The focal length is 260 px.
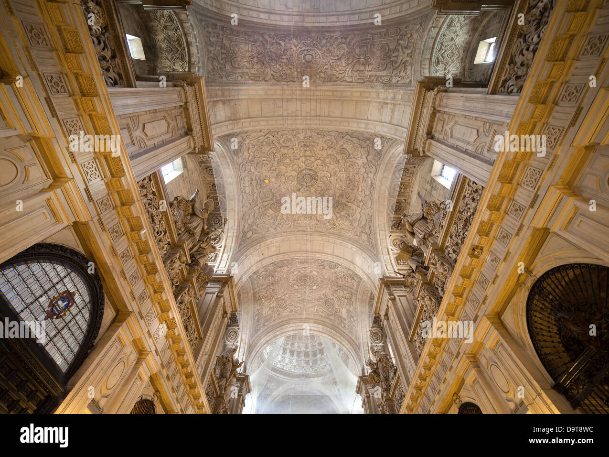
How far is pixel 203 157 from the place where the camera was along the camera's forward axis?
36.6 feet

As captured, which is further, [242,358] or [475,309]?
[242,358]

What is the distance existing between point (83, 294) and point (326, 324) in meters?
14.8

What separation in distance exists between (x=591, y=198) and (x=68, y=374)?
7.90 meters

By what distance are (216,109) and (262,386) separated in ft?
66.4

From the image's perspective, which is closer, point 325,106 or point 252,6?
point 252,6

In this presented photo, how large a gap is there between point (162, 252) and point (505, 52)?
27.5 ft

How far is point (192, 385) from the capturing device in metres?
7.60

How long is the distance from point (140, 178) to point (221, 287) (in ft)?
22.2

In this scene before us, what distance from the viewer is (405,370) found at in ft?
29.0

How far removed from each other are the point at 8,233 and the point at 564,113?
7259 mm

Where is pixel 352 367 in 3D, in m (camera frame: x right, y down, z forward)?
(3.32, 9.56, 17.84)

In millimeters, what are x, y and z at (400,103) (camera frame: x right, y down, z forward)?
(3235, -4173, 8682)

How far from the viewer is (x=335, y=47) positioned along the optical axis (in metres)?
9.24

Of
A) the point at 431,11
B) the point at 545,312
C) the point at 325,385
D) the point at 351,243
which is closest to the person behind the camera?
the point at 545,312

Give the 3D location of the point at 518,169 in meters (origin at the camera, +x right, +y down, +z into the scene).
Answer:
(3.58, -0.98, 4.32)

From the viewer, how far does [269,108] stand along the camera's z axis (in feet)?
34.9

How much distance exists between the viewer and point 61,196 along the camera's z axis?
3.70 m

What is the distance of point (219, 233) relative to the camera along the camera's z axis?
930 centimetres

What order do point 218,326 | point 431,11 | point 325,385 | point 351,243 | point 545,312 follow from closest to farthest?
point 545,312 → point 431,11 → point 218,326 → point 351,243 → point 325,385

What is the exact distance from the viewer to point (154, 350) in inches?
235

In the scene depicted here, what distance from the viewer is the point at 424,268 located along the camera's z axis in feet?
27.5

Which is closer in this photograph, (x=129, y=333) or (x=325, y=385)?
(x=129, y=333)
